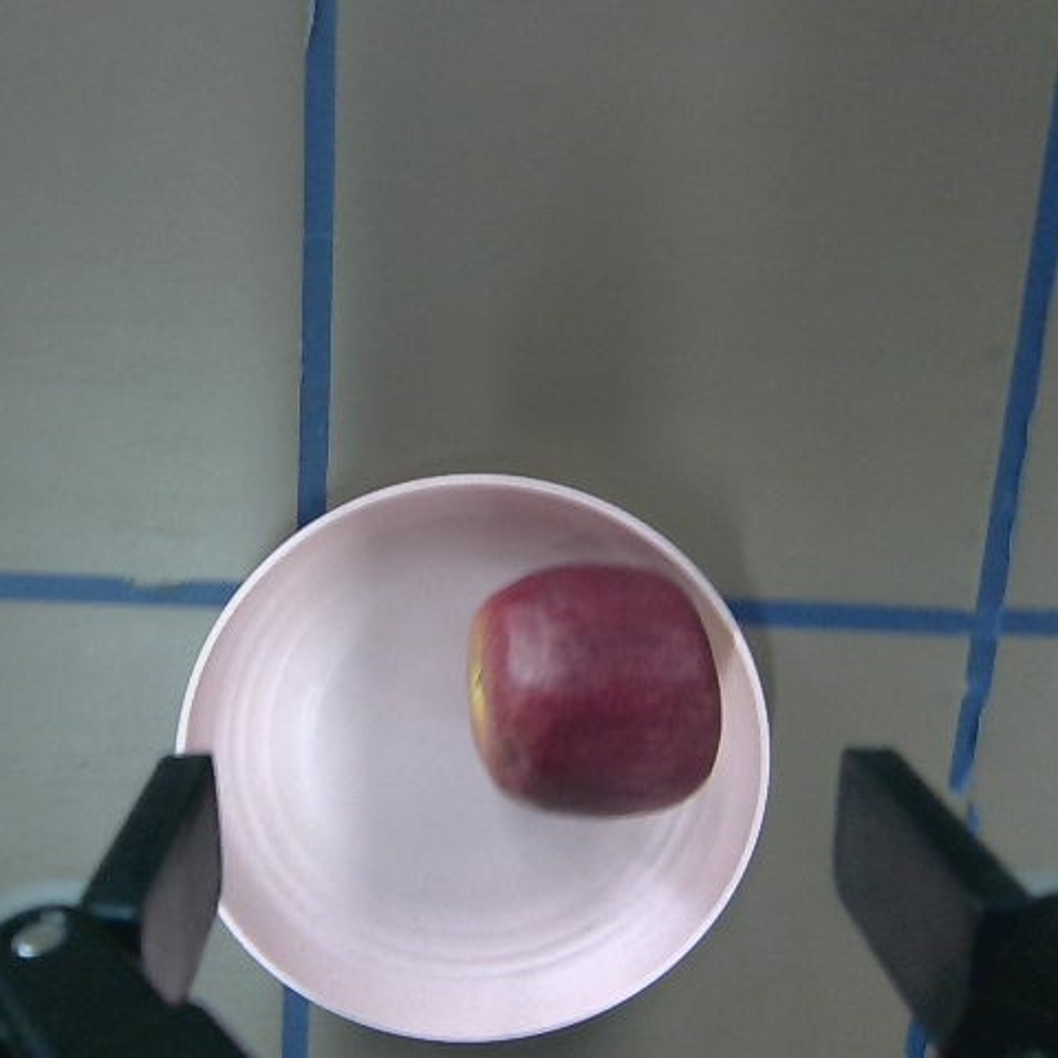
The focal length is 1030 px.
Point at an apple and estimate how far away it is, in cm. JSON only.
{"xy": [596, 693], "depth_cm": 28.4}
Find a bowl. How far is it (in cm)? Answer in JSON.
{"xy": [439, 909], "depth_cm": 37.7}
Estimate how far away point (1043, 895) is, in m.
0.107
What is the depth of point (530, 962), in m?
0.375
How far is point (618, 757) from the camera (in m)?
0.285
